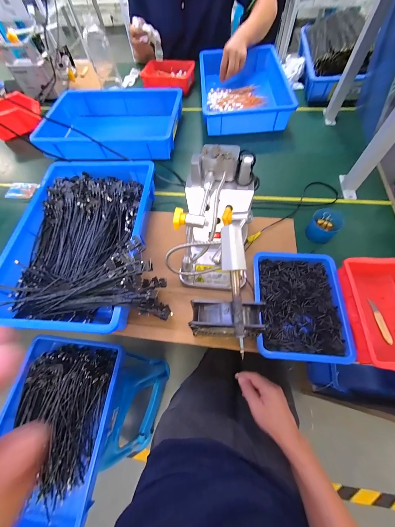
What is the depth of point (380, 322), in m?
0.394
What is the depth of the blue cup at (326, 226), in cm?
48.6
